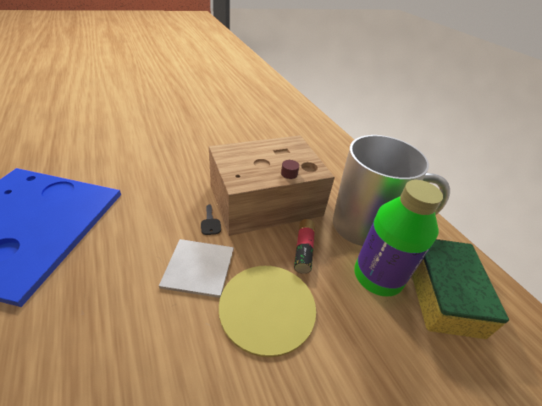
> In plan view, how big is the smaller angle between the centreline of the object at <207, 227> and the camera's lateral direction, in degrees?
80
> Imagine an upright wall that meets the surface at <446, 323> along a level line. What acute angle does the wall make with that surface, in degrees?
0
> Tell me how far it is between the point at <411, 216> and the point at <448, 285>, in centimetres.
8.5
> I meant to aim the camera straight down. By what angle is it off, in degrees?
48
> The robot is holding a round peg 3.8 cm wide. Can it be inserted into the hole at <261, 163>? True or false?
false
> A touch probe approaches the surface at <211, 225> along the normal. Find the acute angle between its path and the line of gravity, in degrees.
1
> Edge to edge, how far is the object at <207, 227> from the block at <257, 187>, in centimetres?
0.4
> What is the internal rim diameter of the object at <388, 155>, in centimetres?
7.6
